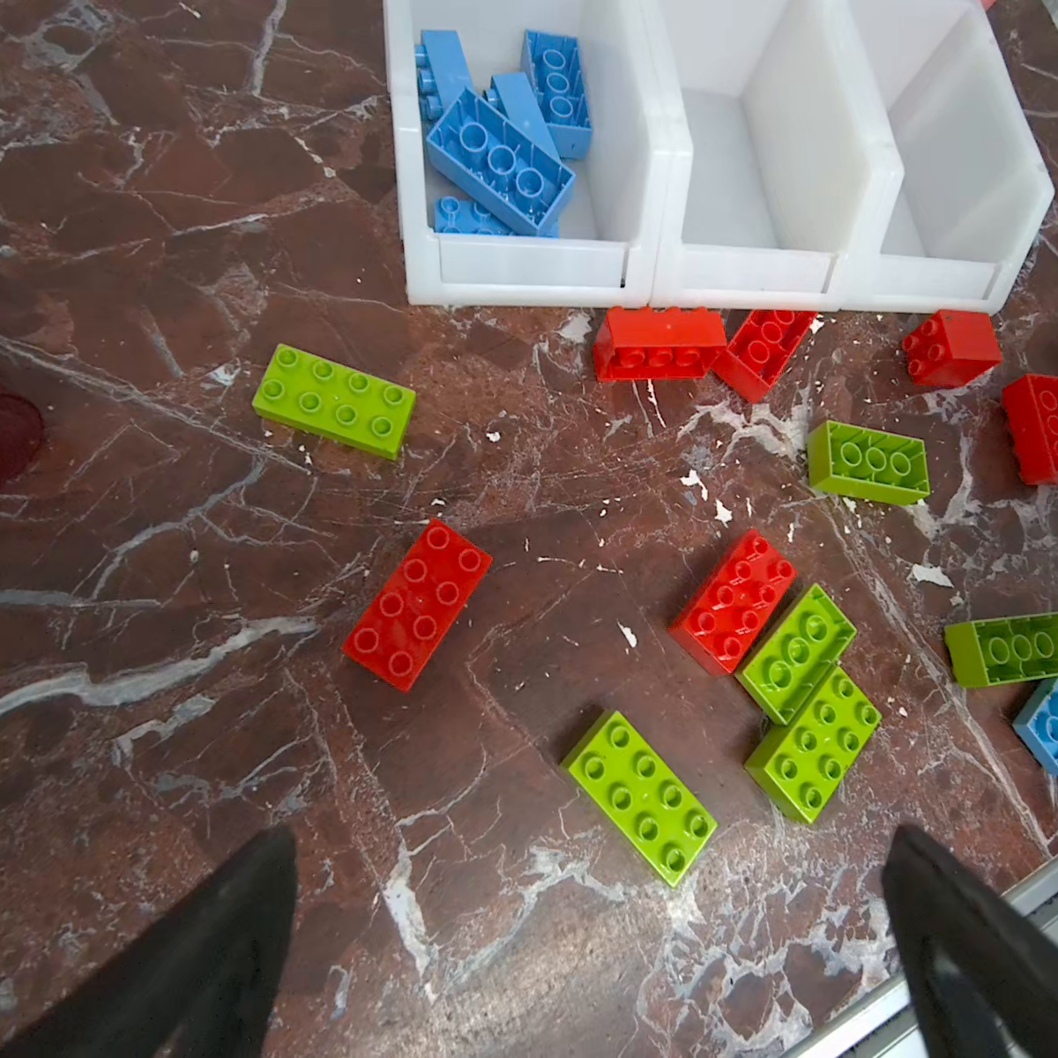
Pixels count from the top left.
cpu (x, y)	Not found
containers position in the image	(716, 275)
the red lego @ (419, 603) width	1.2 inches
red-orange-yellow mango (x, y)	No red-orange-yellow mango visible
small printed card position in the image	Small printed card not found
